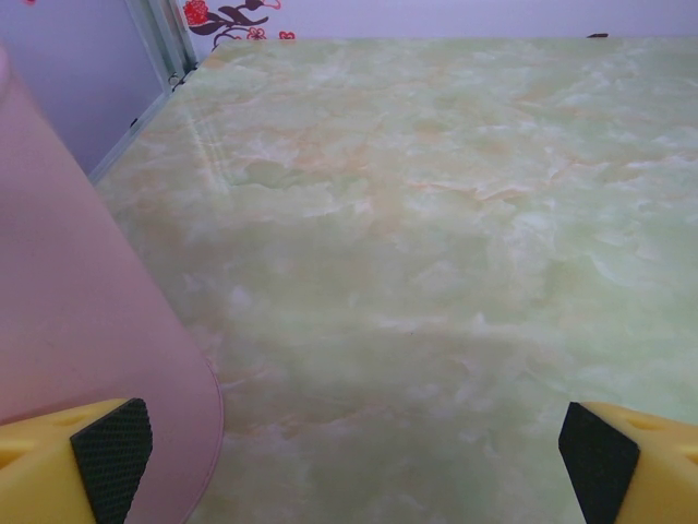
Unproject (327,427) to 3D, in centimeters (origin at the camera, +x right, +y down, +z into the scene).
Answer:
(-0.8, 6.5, 16.8)

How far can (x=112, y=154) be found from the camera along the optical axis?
0.38 meters

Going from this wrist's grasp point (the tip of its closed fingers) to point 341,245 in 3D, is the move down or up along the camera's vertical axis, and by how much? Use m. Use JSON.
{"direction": "up", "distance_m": 0.039}

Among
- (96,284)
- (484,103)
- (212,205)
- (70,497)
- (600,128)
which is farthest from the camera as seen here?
(484,103)

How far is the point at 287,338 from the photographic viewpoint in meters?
0.20

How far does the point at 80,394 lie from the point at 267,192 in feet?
0.61

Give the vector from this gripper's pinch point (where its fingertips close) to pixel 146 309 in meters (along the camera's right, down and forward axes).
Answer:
(-0.060, -0.016, 0.029)

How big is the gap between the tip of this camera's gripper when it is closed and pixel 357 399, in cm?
8.3

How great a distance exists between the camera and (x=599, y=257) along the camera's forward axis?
21.2 cm

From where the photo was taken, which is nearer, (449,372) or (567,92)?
(449,372)

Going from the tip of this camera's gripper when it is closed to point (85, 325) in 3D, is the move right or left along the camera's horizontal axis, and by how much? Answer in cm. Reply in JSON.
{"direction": "left", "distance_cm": 6.1}

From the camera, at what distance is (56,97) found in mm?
328

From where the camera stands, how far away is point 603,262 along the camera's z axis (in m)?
0.21

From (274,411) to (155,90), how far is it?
0.39m

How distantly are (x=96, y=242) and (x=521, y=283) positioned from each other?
0.18 metres

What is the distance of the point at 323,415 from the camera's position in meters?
0.17

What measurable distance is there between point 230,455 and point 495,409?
104 mm

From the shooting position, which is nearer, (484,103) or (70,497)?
(70,497)

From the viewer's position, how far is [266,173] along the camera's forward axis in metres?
0.28

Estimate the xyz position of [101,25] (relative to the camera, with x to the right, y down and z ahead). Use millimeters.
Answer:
(-212, -202, 364)

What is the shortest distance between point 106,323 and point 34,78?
30.6cm

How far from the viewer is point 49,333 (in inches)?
3.40

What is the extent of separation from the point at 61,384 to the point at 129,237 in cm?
17.7

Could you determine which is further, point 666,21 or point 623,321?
point 666,21

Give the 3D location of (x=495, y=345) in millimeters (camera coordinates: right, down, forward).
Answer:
(64, 36, 185)

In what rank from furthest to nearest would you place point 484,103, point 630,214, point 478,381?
1. point 484,103
2. point 630,214
3. point 478,381

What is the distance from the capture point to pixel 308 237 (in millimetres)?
238
